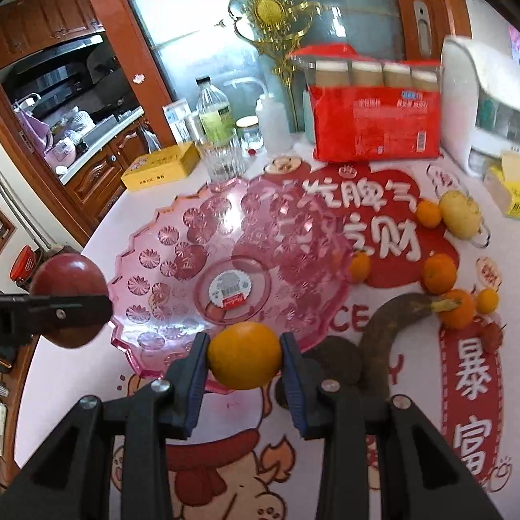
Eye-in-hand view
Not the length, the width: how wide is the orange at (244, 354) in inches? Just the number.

1.3

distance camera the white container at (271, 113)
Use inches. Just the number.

16.0

